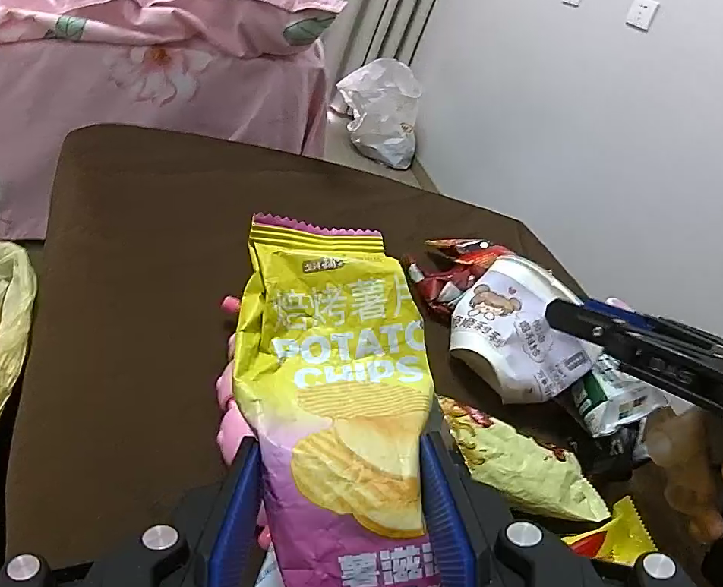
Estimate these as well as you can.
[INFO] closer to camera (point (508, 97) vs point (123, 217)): point (123, 217)
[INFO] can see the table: True
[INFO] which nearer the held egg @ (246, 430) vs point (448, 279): No held egg visible
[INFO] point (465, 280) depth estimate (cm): 33
